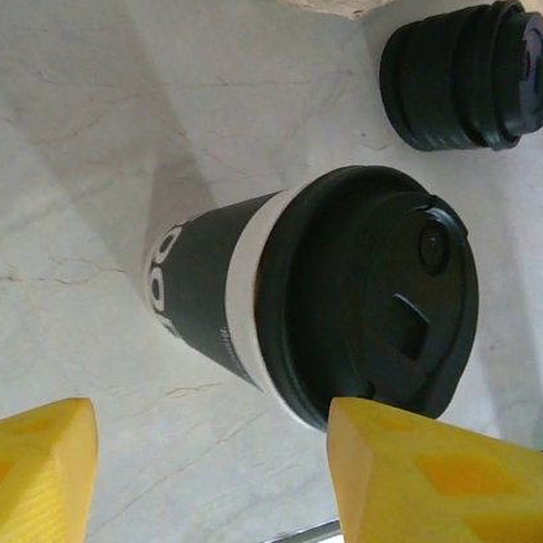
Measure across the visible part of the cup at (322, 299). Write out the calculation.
Real span ≈ 12.6 cm
Opposite edges: (161, 320), (475, 281)
Span in pixels = √((475 - 161)² + (320 - 281)²) = 316 px
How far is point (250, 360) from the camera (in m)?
0.16
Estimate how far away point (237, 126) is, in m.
0.28
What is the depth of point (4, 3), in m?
0.22
